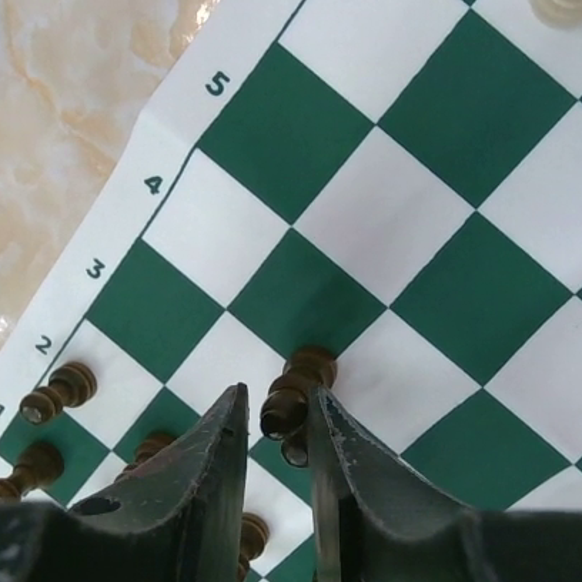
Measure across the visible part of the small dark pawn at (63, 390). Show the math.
Actual size ≈ 2.6 cm
Edge pixels: (24, 416), (90, 373)
Size in the image = sqrt((90 - 24)^2 + (416 - 373)^2) = 79 px
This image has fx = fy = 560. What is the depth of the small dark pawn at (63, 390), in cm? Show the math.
Depth = focal length * actual size / size in the image = 560 * 2.6 / 79 = 18.4 cm
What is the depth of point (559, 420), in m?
0.167
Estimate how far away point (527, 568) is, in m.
0.032
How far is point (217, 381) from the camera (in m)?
0.190
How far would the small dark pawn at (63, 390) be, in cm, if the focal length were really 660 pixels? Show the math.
Depth = focal length * actual size / size in the image = 660 * 2.6 / 79 = 21.7 cm
